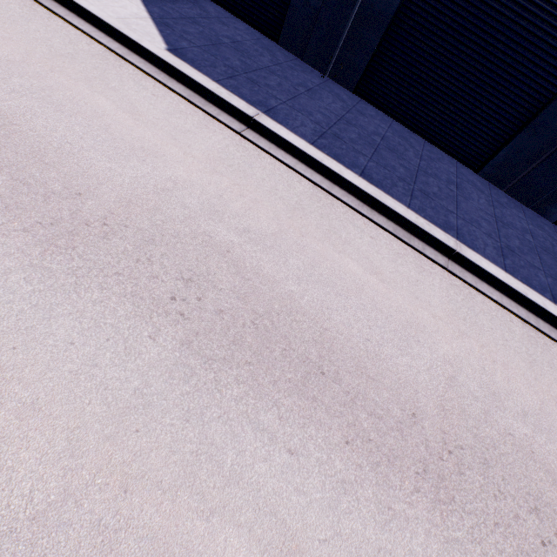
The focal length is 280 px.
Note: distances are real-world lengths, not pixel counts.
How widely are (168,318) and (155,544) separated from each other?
1824 mm

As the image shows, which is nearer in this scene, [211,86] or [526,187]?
[211,86]

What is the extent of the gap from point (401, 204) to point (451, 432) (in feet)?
14.3

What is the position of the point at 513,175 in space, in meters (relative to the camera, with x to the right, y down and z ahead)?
(7.57, -3.32, 8.95)

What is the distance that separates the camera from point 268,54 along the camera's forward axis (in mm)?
8375

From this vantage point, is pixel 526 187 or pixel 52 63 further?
pixel 526 187

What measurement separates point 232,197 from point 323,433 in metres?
3.56

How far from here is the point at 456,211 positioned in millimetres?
6836

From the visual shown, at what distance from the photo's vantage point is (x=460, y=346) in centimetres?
450

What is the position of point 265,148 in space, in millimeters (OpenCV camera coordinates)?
(-255, -2632, 5633)

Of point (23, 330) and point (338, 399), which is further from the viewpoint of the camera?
point (338, 399)

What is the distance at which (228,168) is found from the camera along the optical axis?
4.93m

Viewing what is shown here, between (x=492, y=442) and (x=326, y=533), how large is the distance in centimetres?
267

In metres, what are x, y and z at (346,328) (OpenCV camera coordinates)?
(0.94, 0.69, 3.85)

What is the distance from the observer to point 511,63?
7695mm

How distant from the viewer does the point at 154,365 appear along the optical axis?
8.91ft

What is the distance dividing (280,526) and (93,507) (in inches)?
58.0

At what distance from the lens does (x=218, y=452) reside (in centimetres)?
250

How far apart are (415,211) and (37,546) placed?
6974 mm

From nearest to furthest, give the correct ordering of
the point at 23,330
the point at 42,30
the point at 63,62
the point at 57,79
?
the point at 23,330 < the point at 57,79 < the point at 63,62 < the point at 42,30

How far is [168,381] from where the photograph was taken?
2.68 meters

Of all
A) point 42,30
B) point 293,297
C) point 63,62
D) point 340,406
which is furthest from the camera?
point 42,30

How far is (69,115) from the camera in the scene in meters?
4.23
